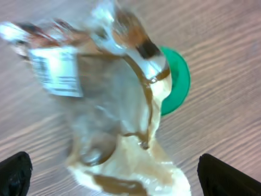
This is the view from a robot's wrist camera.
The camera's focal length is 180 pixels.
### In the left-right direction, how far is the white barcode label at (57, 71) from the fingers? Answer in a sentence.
For the fingers to line up with the white barcode label at (57, 71), the hand should shift 0.052 m to the left.

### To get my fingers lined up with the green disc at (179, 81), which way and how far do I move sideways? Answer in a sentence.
With respect to the gripper tips, the lateral displacement of the green disc at (179, 81) is 0.058 m to the right.

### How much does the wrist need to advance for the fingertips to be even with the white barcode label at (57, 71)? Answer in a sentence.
Along the tool axis, the white barcode label at (57, 71) sits beyond the tool tip by 0.073 m.

